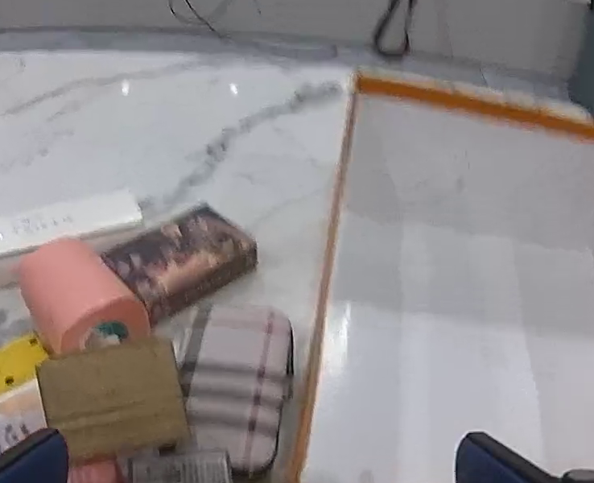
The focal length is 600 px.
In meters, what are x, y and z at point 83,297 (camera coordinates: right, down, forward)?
(-0.112, 0.028, 0.302)

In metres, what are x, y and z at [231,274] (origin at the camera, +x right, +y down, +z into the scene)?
(-0.043, 0.021, 0.390)

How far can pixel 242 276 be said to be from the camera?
0.403 metres

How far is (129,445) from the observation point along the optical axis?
226 millimetres

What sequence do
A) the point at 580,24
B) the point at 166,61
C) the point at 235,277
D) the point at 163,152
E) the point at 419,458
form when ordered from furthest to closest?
the point at 580,24
the point at 166,61
the point at 163,152
the point at 235,277
the point at 419,458

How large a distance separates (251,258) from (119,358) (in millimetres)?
173

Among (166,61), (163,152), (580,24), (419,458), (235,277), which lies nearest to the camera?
(419,458)

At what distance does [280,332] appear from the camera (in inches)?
13.32

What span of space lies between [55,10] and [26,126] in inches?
59.50

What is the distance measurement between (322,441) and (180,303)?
124mm

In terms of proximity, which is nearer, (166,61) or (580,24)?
(166,61)

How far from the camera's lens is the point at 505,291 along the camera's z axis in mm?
406

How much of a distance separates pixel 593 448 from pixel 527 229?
7.25 inches

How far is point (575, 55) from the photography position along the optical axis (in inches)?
68.09

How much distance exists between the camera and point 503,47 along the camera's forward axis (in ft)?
5.749

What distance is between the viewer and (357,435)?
31.3 cm

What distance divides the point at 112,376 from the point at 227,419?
8.1cm

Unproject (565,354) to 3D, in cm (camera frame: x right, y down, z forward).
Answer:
(17.8, 7.1, 36.5)

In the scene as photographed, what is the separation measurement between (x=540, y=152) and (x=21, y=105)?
0.498m

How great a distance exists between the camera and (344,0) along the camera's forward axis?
171.9 centimetres

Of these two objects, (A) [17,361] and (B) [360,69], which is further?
(B) [360,69]

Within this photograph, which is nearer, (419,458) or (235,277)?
(419,458)

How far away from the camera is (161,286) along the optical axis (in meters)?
0.355
